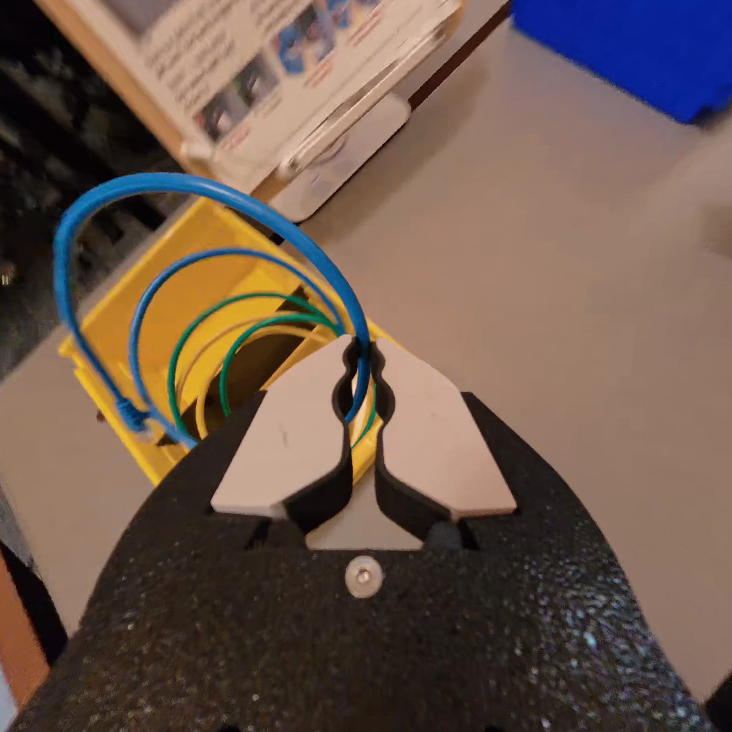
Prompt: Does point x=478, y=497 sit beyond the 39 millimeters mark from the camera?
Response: Yes

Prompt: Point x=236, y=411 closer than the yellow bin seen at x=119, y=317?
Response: Yes

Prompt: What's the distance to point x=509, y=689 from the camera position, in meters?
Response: 0.039 meters

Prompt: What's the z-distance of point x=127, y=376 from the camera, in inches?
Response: 13.4 inches

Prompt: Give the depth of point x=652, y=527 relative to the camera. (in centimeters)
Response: 26.2 centimeters

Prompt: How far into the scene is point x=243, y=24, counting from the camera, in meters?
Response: 0.241 meters

